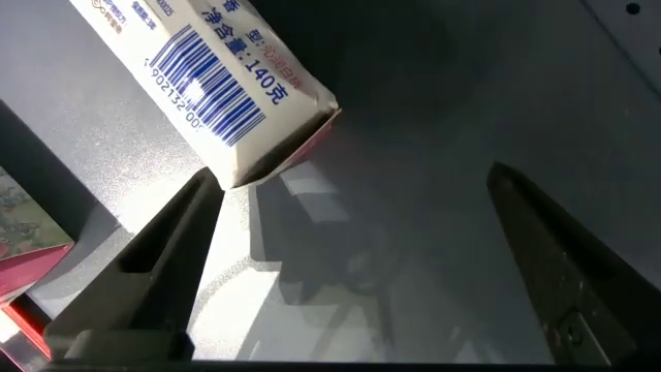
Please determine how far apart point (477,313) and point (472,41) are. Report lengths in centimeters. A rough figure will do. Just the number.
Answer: 13
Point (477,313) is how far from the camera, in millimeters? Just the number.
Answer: 169
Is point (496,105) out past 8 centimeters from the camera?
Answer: Yep.
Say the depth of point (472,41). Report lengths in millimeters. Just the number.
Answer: 164
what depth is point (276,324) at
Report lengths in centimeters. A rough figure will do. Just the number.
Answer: 16
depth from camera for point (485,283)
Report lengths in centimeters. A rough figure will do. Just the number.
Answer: 17
